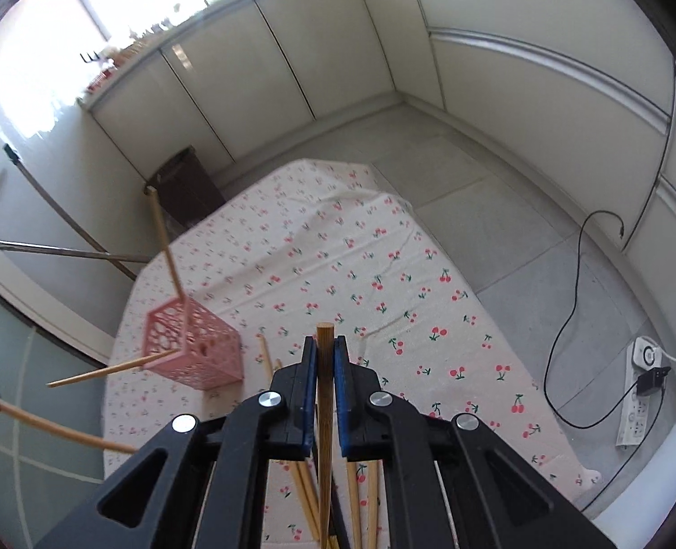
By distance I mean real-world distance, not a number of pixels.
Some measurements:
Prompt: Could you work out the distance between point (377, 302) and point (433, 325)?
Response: approx 66 millimeters

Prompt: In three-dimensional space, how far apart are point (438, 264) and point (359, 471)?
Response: roughly 227 millimeters

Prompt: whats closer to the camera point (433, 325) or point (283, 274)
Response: Point (433, 325) is the nearer one.

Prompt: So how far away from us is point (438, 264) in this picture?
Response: Looks like 295 millimeters.

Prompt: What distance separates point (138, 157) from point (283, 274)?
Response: I'd say 1087 millimeters.

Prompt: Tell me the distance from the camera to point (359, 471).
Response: Roughly 200 millimeters.

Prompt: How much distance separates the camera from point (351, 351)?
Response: The camera is 271 millimeters from point (351, 351).

